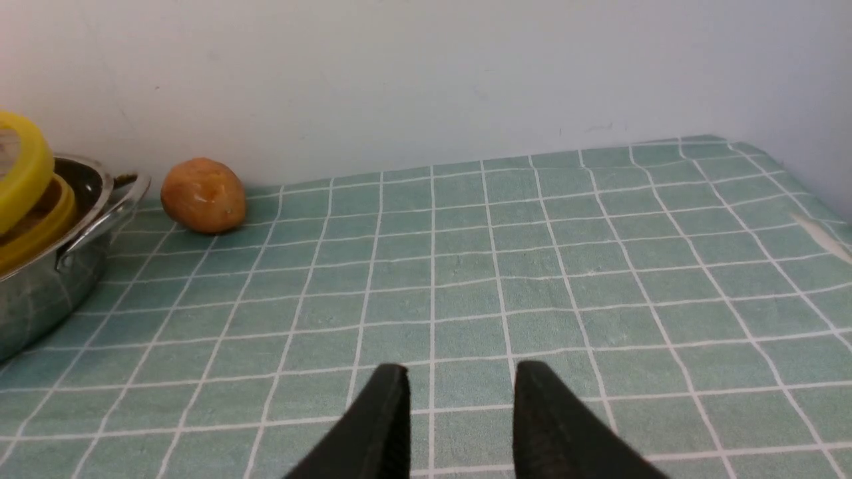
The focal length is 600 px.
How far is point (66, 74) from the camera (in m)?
0.53
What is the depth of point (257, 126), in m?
0.56
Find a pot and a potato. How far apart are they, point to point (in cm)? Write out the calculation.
Pot: at (48, 285), depth: about 40.0 cm
Potato: at (202, 193), depth: about 49.7 cm
Offset in the image plane: about 9.4 cm
Depth offset = 49.7 - 40.0 = 9.7 cm
Total distance = sqrt(offset in the image plane^2 + depth offset^2) = sqrt(9.4^2 + 9.7^2) = 13.5 cm
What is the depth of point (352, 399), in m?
0.34
